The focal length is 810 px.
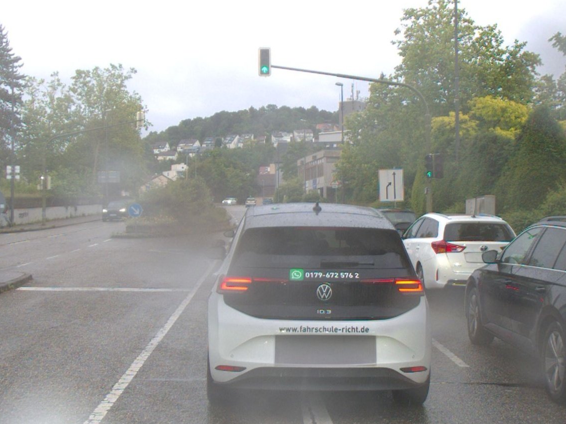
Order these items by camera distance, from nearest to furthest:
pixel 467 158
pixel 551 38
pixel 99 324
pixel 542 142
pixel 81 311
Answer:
1. pixel 99 324
2. pixel 81 311
3. pixel 551 38
4. pixel 542 142
5. pixel 467 158

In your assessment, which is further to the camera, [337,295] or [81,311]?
[81,311]

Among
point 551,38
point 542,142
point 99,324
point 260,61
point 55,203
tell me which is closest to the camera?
point 99,324

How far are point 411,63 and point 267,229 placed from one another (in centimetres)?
4892

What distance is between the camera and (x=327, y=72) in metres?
29.5

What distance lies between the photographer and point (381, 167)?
1951 inches

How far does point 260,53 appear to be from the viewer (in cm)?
2918

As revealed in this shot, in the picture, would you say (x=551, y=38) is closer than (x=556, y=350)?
No

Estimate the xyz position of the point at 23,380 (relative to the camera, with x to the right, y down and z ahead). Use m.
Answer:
(-2.31, 1.43, 7.21)

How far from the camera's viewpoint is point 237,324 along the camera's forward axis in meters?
5.86

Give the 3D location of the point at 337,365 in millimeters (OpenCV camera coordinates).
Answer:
(392, 1052, 5790)

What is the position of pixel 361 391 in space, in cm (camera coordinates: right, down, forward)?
(57, 124, 586)

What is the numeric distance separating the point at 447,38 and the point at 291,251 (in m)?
50.0

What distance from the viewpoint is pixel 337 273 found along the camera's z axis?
19.3ft

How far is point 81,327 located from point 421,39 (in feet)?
154

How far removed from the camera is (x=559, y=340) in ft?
21.6

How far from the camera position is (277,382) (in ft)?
19.0

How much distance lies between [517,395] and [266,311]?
2444 millimetres

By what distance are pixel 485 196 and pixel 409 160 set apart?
54.7ft

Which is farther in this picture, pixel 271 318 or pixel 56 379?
pixel 56 379

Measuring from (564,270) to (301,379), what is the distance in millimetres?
2433

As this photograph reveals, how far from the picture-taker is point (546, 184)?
25.4m

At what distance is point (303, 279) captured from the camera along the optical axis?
584 cm
